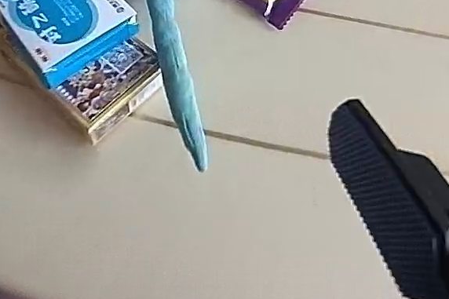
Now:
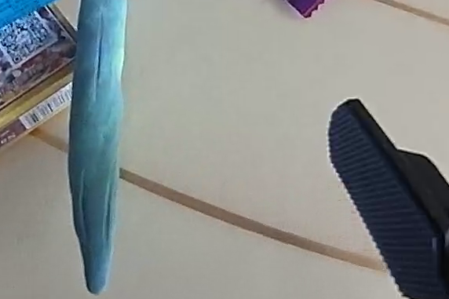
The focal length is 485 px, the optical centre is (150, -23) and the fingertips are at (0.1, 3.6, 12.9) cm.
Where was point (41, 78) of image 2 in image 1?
[138, 78]
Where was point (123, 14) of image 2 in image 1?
[180, 37]
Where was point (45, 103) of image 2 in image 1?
[141, 93]
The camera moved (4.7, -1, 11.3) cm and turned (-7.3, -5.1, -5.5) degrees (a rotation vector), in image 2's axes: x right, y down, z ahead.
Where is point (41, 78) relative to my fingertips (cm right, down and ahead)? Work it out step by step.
Same point in image 1: (138, 78)
Lens distortion: small
Without the rotation = (138, 78) rotated by (7.3, 5.1, 5.5) degrees = (174, 15)
Disparity in x = 174 - 41 = 133 px
Pixels from centre = 174 - 150 = 24 px
Depth = (focal length · move right - pixels from centre · move ahead) / disparity = (485 · 4.7 - 24 · 11.3) / 133 = (2279.5 - 271.2) / 133 = 2008.3 / 133 = 15.1 cm
Right of the camera ≈ -3.5 cm
Down from the camera ≈ 3.3 cm
From the fingertips = (right, down, depth) - fingertips = (-3.5, 3.3, 15.1) - (0.1, 3.6, 12.9) = (-3.6, -0.3, 2.2) cm
Between the fingers? no
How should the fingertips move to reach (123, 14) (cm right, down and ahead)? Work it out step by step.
Same point in image 1: (180, 37)
Lens distortion: small
Without the rotation = (180, 37) rotated by (7.3, 5.1, 5.5) degrees = (220, -20)
Disparity in x = 220 - 123 = 97 px
Pixels from centre = 220 - 150 = 70 px
Depth = (focal length · move right - pixels from centre · move ahead) / disparity = (485 · 4.7 - 70 · 11.3) / 97 = (2279.5 - 791) / 97 = 1488.5 / 97 = 15.3 cm
Right of the camera = (x - centre x) · depth / focal length = (123 - 150) · 15.3 / 485 = -0.9 cm
Down from the camera = (y - centre y) · depth / focal length = (14 - (-23)) · 15.3 / 485 = 1.2 cm
From the fingertips = (right, down, depth) - fingertips = (-0.9, 1.2, 15.3) - (0.1, 3.6, 12.9) = (-1.0, -2.4, 2.4) cm
Between the fingers? no
